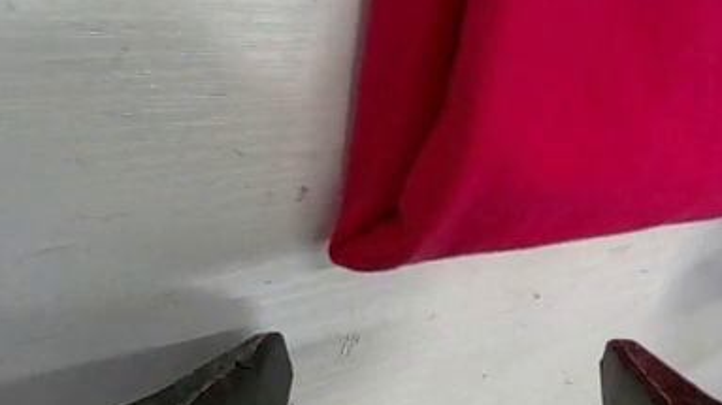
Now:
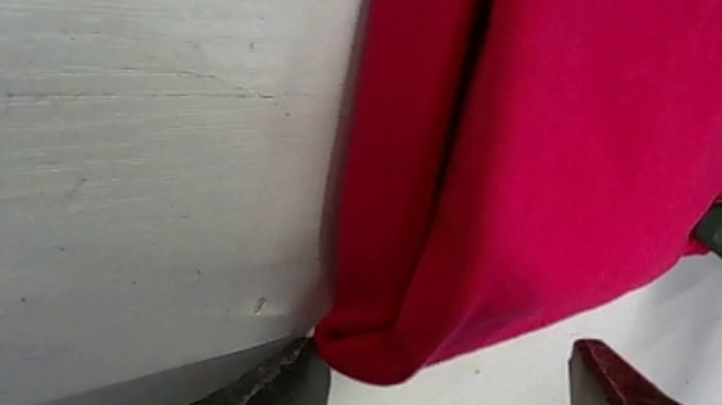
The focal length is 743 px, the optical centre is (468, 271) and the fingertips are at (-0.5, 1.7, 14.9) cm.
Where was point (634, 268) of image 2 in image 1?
[679, 183]
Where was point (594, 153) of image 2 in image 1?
[621, 50]
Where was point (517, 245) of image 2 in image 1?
[521, 133]
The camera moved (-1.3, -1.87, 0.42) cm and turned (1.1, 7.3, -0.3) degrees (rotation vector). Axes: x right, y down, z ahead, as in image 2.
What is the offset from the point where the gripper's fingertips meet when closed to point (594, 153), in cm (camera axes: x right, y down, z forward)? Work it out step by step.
Same point in image 1: (621, 50)
Lens distortion: small
Without the rotation = (621, 50) rotated by (-1.1, -7.3, 0.3) degrees = (525, 70)
Disparity in y = 70 - 153 = -83 px
Pixels from centre = 70 - 271 = -201 px
Depth = (focal length · move down - pixels from centre · move ahead) / disparity = (743 · (-1.87) - (-201) · 0.42) / (-83) = (-1389.41 - (-84.42)) / (-83) = -1304.99 / (-83) = 15.7 cm
Right of the camera = (x - centre x) · depth / focal length = (594 - 468) · 15.7 / 743 = 2.7 cm
Down from the camera = (y - centre y) · depth / focal length = (153 - 271) · 15.7 / 743 = -2.5 cm
Offset = (right, down, depth) - fingertips = (2.7, -2.5, 15.7) - (-0.5, 1.7, 14.9) = (3.2, -4.2, 0.8) cm
Between the fingers? no
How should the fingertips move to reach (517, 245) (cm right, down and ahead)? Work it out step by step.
Same point in image 1: (521, 133)
Lens distortion: small
Without the rotation = (521, 133) rotated by (-1.1, -7.3, 0.3) degrees = (427, 148)
Disparity in y = 148 - 245 = -97 px
Pixels from centre = 148 - 271 = -123 px
Depth = (focal length · move down - pixels from centre · move ahead) / disparity = (743 · (-1.87) - (-123) · 0.42) / (-97) = (-1389.41 - (-51.66)) / (-97) = -1337.75 / (-97) = 13.8 cm
Right of the camera = (x - centre x) · depth / focal length = (517 - 468) · 13.8 / 743 = 0.9 cm
Down from the camera = (y - centre y) · depth / focal length = (245 - 271) · 13.8 / 743 = -0.5 cm
Offset = (right, down, depth) - fingertips = (0.9, -0.5, 13.8) - (-0.5, 1.7, 14.9) = (1.4, -2.2, -1.1) cm
Between the fingers? no
